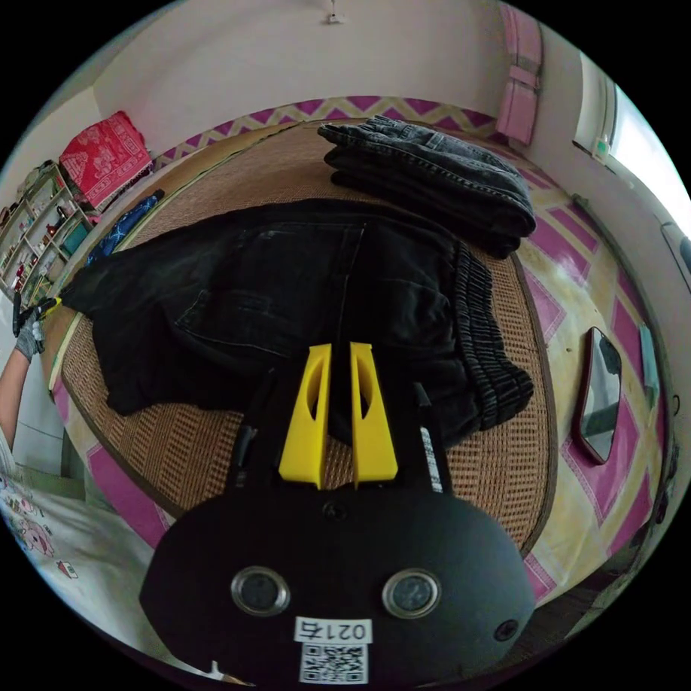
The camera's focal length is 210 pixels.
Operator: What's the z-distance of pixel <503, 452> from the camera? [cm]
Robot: Close to 16.2 cm.
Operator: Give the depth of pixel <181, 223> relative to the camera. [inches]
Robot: About 16.7 in from the camera.
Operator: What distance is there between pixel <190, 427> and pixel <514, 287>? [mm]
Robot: Straight line: 460 mm.
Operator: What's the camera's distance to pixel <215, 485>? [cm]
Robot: Estimated at 16.4 cm.
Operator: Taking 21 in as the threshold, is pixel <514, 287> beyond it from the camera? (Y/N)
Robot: N
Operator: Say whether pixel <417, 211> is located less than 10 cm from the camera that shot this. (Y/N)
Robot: N
